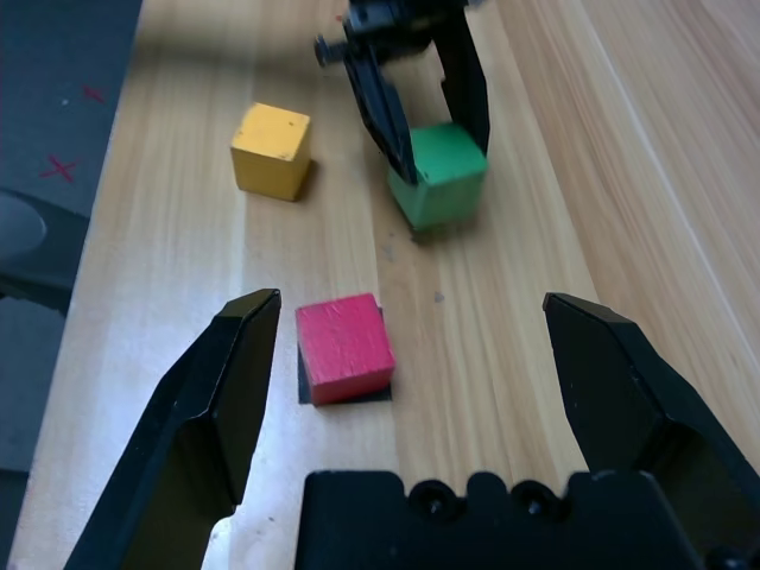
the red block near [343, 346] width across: 41 millimetres
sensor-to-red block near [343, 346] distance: 224 millimetres
